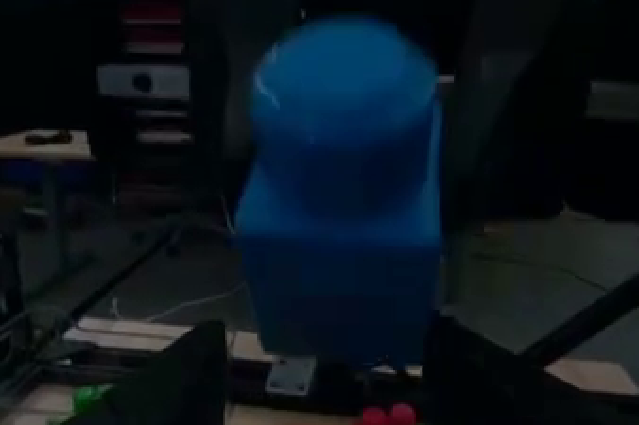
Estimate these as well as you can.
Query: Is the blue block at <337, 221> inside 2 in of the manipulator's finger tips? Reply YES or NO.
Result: YES.
